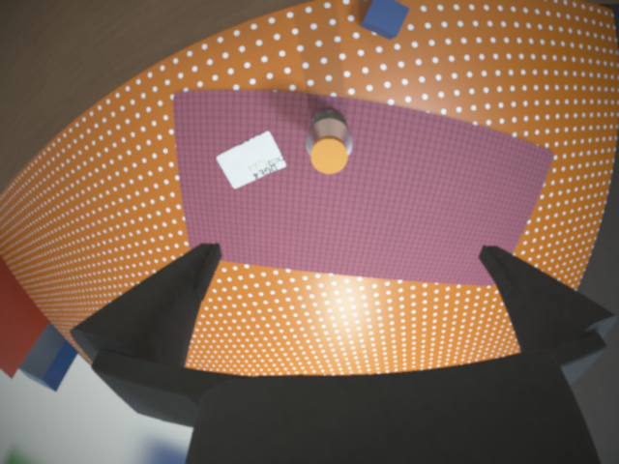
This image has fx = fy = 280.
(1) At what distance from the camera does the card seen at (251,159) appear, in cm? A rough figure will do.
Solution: 37
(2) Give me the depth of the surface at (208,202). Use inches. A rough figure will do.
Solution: 16
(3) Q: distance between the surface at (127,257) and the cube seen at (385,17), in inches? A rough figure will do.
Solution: 23
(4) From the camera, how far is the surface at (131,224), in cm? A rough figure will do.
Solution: 45
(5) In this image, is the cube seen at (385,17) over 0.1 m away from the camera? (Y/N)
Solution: Y.
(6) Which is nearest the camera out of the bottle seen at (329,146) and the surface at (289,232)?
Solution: bottle seen at (329,146)
